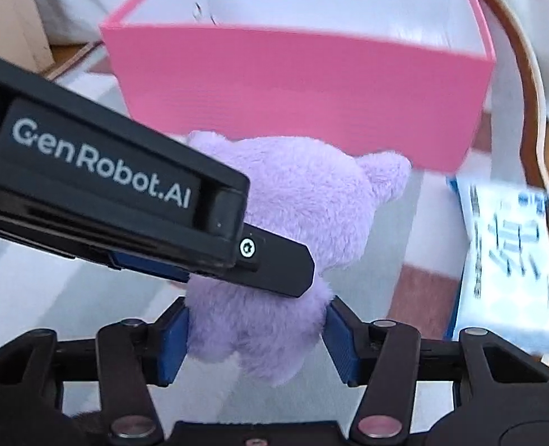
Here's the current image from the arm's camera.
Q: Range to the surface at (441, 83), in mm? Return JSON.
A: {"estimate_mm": 245}
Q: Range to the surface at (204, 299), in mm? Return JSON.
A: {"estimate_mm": 137}
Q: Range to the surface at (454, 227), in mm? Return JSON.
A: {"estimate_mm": 277}
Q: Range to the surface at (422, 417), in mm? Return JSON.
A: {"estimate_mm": 195}
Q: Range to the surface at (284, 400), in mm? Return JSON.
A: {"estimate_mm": 207}
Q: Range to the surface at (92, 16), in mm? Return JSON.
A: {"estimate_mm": 479}
